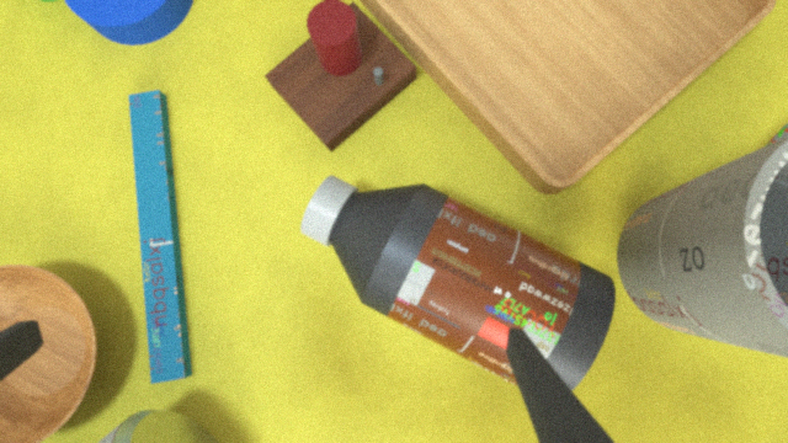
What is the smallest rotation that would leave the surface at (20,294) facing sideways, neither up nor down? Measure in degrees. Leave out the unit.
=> 46
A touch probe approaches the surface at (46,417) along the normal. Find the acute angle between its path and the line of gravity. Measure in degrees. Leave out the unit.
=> 47
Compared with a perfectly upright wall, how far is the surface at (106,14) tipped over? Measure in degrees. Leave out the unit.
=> 90
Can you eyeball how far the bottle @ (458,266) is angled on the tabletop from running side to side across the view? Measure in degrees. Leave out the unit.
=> 27
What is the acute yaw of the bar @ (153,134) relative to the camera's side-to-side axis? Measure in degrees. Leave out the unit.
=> 81
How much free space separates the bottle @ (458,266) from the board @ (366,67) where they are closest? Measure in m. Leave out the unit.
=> 0.024
